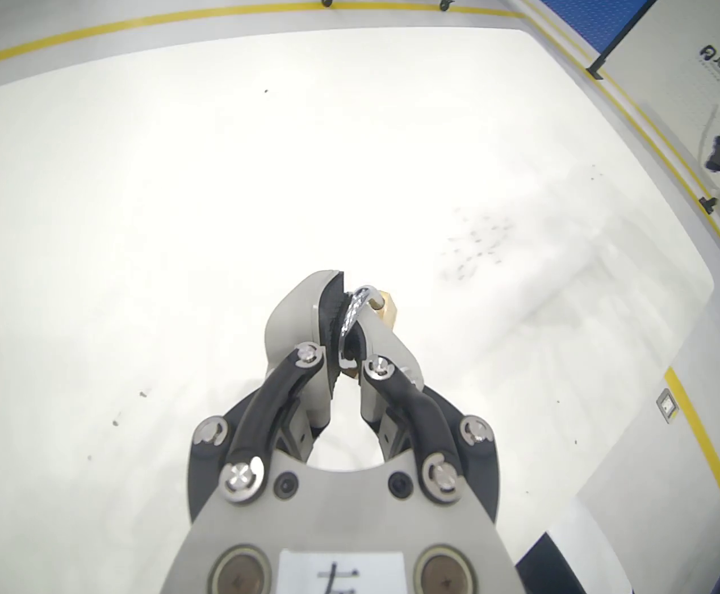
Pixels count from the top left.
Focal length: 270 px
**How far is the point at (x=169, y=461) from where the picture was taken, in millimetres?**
166mm

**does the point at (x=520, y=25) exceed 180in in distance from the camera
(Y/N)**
N

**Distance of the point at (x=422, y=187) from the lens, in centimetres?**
28.9cm

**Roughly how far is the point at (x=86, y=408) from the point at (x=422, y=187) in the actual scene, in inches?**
13.3in

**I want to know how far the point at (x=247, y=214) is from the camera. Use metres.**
0.230m

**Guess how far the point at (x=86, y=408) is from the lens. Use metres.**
0.161m

